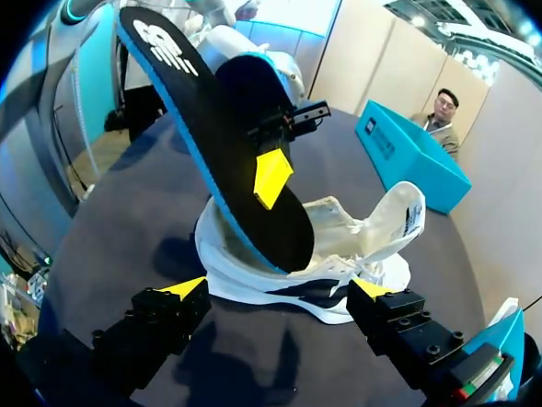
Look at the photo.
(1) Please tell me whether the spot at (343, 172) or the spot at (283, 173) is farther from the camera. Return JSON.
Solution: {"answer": "spot at (343, 172)"}
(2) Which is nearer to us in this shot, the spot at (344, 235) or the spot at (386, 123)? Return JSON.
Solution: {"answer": "spot at (344, 235)"}
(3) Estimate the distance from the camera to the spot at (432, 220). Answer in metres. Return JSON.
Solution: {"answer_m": 0.401}
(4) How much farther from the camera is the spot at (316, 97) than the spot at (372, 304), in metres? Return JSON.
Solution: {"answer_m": 1.692}
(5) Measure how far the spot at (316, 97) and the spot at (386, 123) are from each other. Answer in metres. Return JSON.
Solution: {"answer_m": 1.584}
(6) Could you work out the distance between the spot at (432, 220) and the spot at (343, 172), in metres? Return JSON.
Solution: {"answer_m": 0.305}
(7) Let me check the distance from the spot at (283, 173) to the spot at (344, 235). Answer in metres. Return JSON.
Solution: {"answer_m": 0.095}
